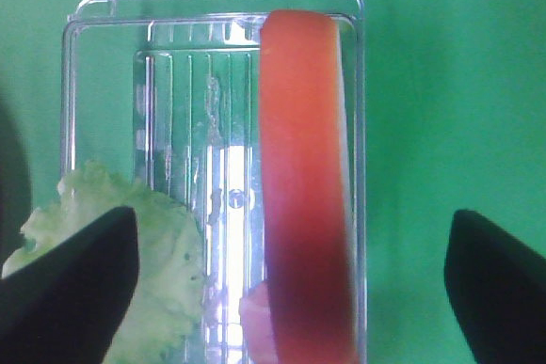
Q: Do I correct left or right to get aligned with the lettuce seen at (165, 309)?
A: The lettuce seen at (165, 309)? left.
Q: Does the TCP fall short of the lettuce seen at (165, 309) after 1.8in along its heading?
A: Yes.
